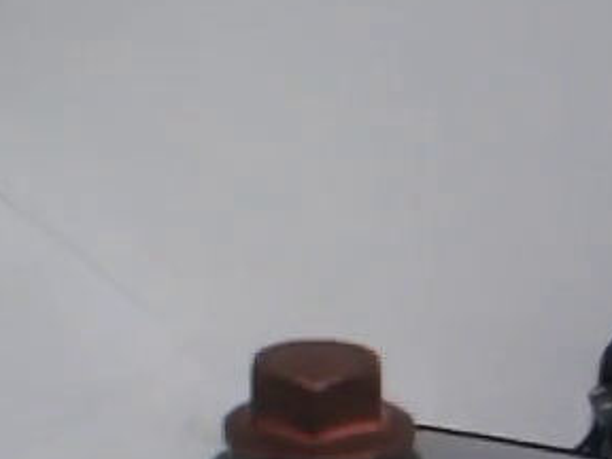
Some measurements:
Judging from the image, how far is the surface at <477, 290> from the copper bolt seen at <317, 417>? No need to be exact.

About 54 centimetres apart.

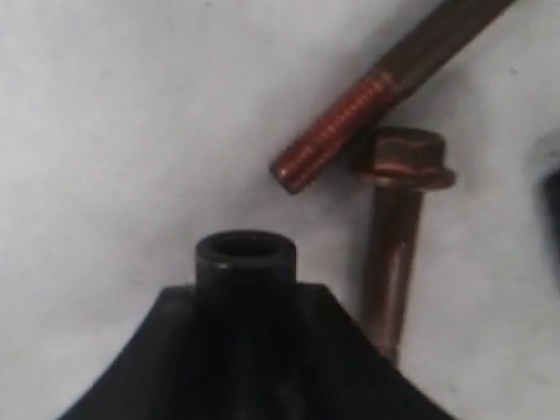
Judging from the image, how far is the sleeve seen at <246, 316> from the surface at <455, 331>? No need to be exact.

About 7 centimetres apart.

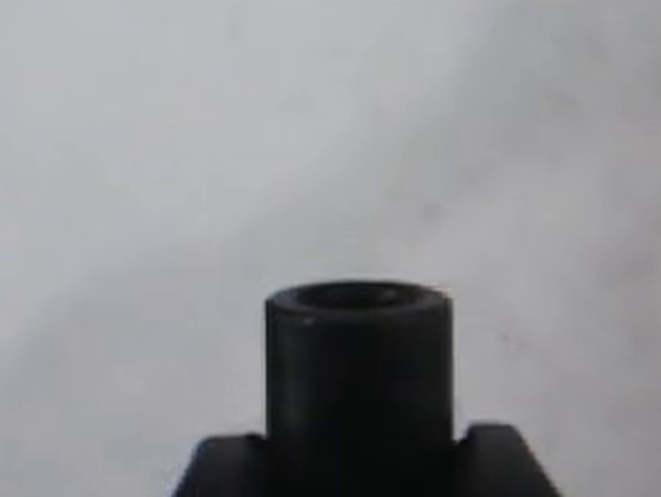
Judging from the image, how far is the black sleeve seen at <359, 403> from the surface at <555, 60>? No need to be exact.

About 21 centimetres apart.

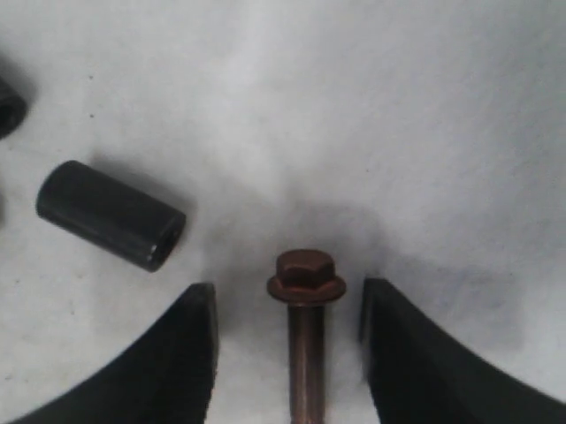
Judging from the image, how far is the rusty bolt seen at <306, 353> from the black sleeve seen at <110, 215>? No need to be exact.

About 6 centimetres apart.

